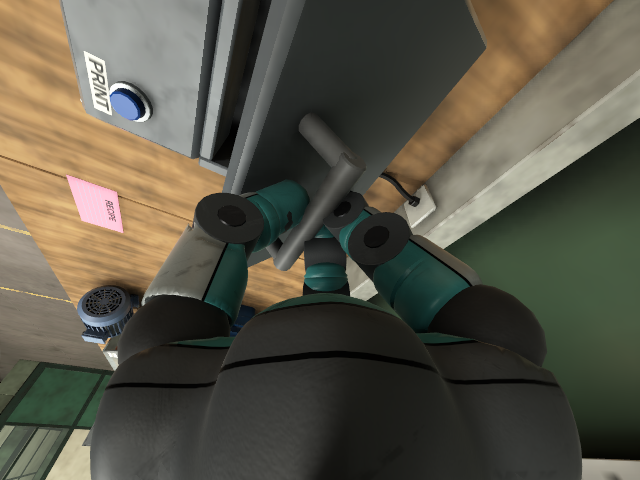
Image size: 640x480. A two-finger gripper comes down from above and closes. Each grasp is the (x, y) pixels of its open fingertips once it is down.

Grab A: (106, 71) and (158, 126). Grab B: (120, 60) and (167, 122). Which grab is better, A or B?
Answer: A

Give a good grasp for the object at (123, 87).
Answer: [[100, 65], [159, 131]]

